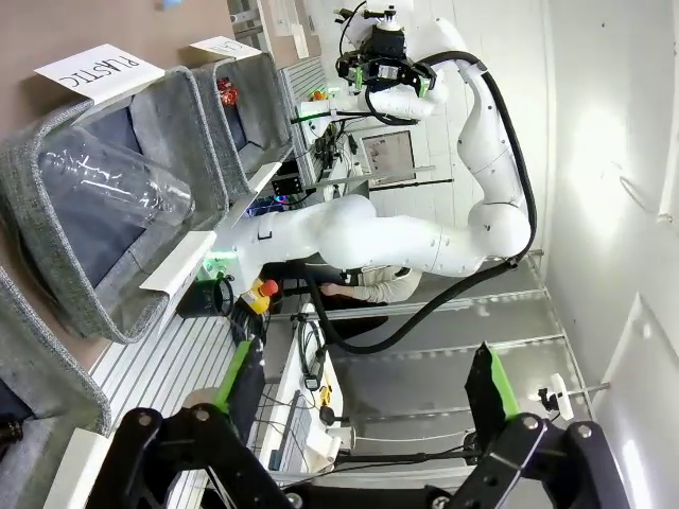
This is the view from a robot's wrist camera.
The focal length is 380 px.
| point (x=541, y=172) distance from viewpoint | 260.0 cm |
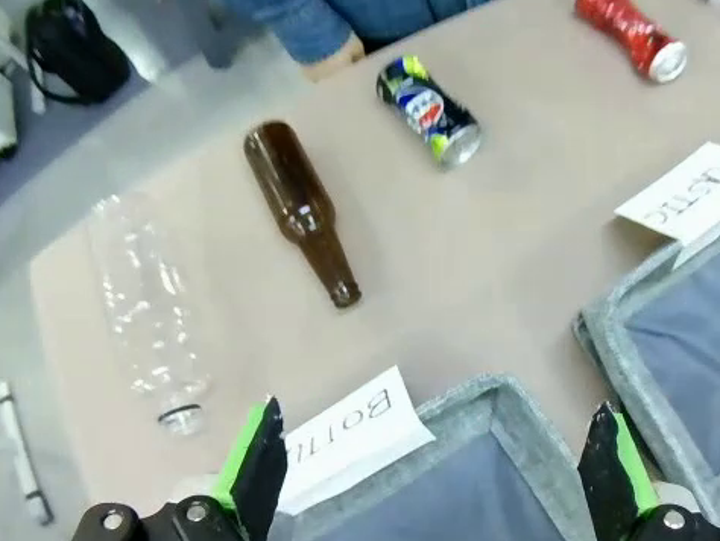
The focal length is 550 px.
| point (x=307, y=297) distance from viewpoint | 45.0 cm |
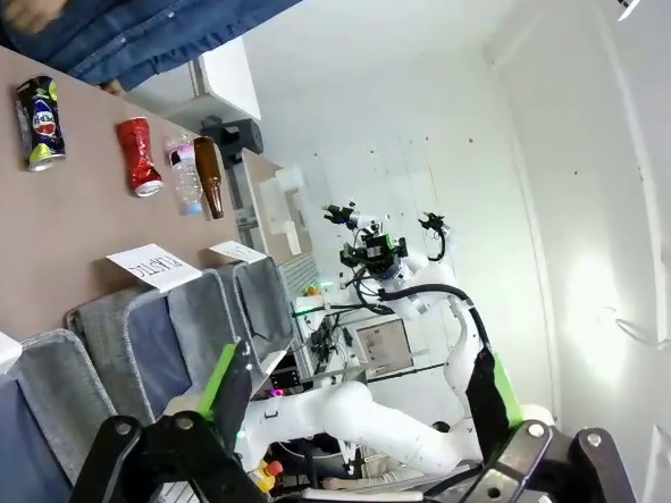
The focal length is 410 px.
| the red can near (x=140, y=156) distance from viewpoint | 63.2 cm |
